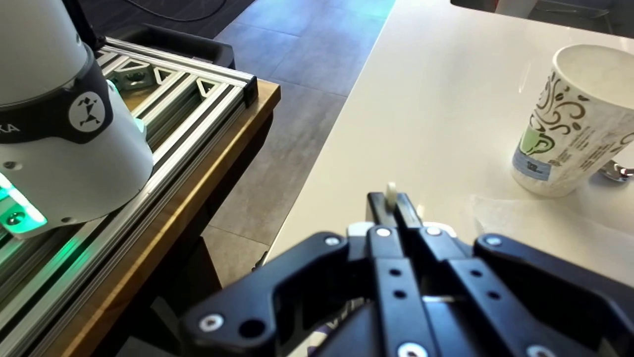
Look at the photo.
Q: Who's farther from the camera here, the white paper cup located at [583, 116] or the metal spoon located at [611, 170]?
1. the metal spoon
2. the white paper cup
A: 1.
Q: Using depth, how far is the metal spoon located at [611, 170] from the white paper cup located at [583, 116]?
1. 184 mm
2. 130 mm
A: 2.
